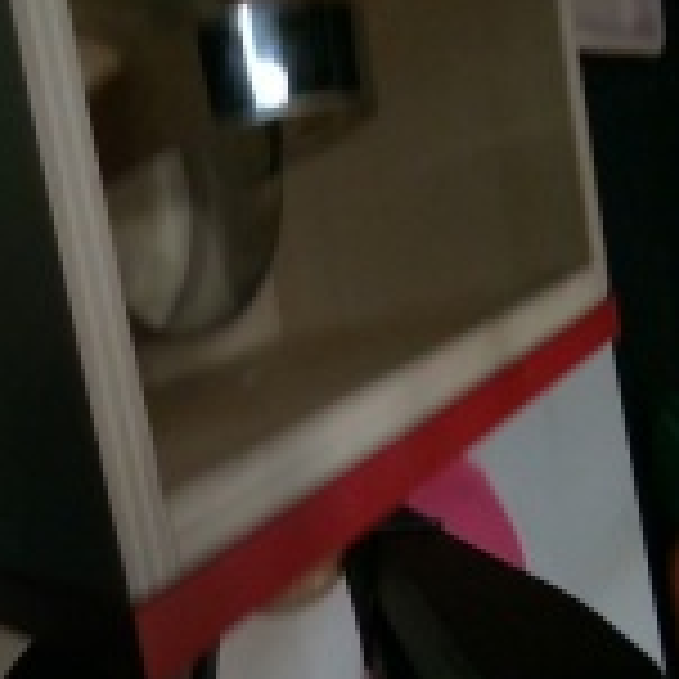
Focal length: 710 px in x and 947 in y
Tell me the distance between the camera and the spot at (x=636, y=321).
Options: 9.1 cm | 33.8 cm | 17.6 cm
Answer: 33.8 cm
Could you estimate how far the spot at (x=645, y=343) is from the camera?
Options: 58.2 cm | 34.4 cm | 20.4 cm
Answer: 34.4 cm
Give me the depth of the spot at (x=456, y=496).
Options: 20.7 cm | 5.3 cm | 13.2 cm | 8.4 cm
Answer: 20.7 cm
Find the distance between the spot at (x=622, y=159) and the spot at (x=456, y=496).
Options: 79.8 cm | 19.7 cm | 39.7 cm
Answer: 19.7 cm
